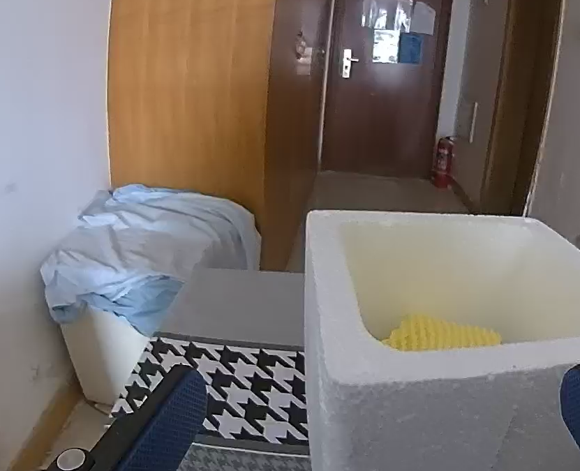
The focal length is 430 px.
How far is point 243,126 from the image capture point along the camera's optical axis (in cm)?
136.8

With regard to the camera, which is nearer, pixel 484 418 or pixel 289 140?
pixel 484 418

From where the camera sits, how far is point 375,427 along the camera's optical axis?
5.72 inches

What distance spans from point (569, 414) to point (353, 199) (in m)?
3.189

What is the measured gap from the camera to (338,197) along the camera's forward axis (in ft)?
10.683

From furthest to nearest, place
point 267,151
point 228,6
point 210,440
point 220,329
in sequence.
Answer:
point 267,151 > point 228,6 > point 220,329 > point 210,440

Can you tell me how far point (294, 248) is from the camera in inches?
93.46

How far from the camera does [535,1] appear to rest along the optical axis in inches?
83.87

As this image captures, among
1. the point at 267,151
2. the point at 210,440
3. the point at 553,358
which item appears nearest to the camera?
the point at 553,358

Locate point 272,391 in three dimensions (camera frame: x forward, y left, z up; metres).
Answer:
(0.358, 0.019, -0.134)

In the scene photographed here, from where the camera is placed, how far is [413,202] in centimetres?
325.1

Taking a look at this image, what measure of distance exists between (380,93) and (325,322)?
12.346 ft

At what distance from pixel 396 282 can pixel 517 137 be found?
2.734 m

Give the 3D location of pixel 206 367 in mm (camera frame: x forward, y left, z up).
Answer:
(386, 82, -121)

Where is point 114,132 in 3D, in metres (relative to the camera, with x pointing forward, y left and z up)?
(1.434, 0.648, 0.363)

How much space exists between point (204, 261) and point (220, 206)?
0.286 metres

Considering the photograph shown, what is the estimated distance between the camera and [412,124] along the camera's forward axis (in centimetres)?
368.1

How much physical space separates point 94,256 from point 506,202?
260.1 centimetres

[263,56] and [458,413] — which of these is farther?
[263,56]

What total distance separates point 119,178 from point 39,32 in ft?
2.155

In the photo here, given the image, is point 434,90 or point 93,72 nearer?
point 93,72

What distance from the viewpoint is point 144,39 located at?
1292 millimetres

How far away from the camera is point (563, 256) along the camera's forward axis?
239 mm
